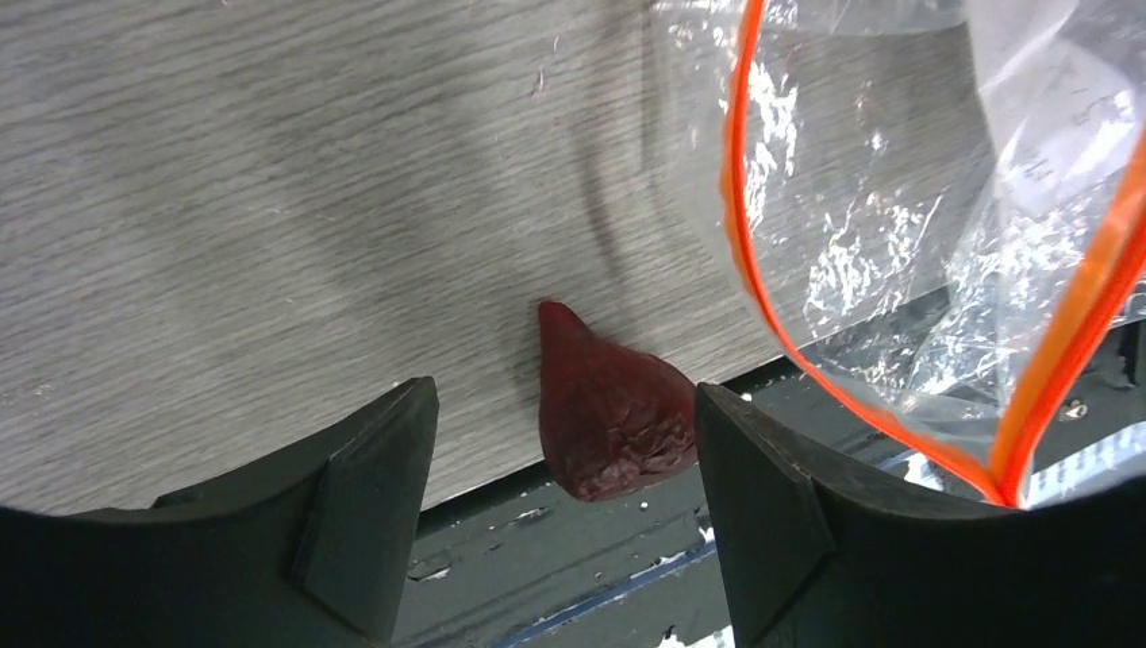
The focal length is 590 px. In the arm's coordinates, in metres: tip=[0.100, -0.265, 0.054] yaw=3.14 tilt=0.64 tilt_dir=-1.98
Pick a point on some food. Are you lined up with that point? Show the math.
Food: pixel (618, 438)
Spot straight below the gripper: (532, 357)
Gap right in the image ≈ 0.016 m
Gap up in the image ≈ -0.013 m
Image right, in the arm's axes = (cos(yaw), sin(yaw)) = (cos(3.14), sin(3.14)) = (-1.000, 0.002)
Image up, in the arm's axes = (-sin(yaw), cos(yaw)) = (-0.002, -1.000)
Move = gap right × image right + gap up × image up = 0.016 × (-1.000, 0.002) + (-0.013) × (-0.002, -1.000) = (-0.016, 0.013) m
Target = tip + move = (0.100, -0.265) + (-0.016, 0.013) = (0.084, -0.252) m
Length of the move = √((-0.016)² + 0.013²) = 0.021 m
Lined up (within 0.02 m)? 0.021 ≥ 0.02, so no
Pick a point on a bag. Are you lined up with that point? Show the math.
Bag: pixel (929, 145)
Spot straight below the gripper: (532, 357)
Gap right in the image ≈ 0.146 m
Gap up in the image ≈ 0.063 m
Image right, in the arm's axes = (cos(yaw), sin(yaw)) = (cos(3.14), sin(3.14)) = (-1.000, 0.002)
Image up, in the arm's axes = (-sin(yaw), cos(yaw)) = (-0.002, -1.000)
Move = gap right × image right + gap up × image up = 0.146 × (-1.000, 0.002) + 0.063 × (-0.002, -1.000) = (-0.146, -0.063) m
Target = tip + move = (0.100, -0.265) + (-0.146, -0.063) = (-0.046, -0.328) m
Length of the move = √((-0.146)² + (-0.063)²) = 0.159 m
Lined up (within 0.02 m)? 0.159 ≥ 0.02, so no
